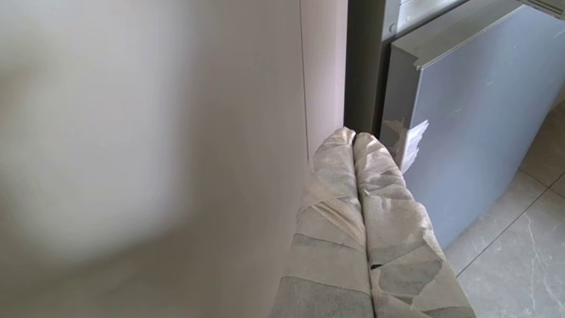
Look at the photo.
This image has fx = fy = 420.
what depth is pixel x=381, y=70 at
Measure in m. Depth: 0.519 meters.
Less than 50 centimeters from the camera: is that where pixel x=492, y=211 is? nope
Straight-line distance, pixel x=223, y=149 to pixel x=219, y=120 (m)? ~0.037 meters
